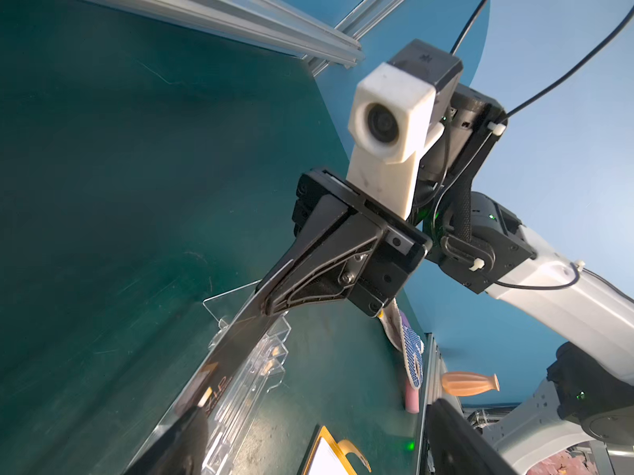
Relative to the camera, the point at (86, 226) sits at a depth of seven inches.
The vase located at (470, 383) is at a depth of twenty-six inches.
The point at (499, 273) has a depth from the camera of nine inches.
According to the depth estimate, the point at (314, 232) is six inches from the camera.
